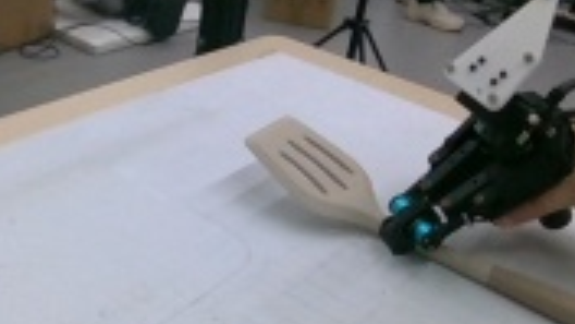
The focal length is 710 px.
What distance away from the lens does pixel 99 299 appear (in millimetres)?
407

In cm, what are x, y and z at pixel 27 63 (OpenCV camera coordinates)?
(-85.2, -32.1, 225.8)

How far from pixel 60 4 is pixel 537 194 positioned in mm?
2527

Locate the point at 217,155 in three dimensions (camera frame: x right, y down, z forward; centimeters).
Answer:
(-5.9, -0.5, 58.5)

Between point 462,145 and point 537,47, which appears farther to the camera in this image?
point 462,145

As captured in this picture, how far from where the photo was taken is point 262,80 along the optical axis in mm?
746

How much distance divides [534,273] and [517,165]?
0.304 feet

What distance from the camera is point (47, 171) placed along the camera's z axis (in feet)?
1.71

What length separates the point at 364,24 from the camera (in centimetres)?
198.7

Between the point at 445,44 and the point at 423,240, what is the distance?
2.79m

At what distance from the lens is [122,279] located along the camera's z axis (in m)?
0.42

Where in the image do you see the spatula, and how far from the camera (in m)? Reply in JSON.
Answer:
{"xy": [312, 165], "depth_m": 0.530}

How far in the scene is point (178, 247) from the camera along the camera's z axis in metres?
0.47

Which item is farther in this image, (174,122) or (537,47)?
(174,122)

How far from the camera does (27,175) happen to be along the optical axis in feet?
1.68

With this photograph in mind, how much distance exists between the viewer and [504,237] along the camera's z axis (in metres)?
0.55

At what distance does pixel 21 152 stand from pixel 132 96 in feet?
0.48

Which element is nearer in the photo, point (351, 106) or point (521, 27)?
point (521, 27)
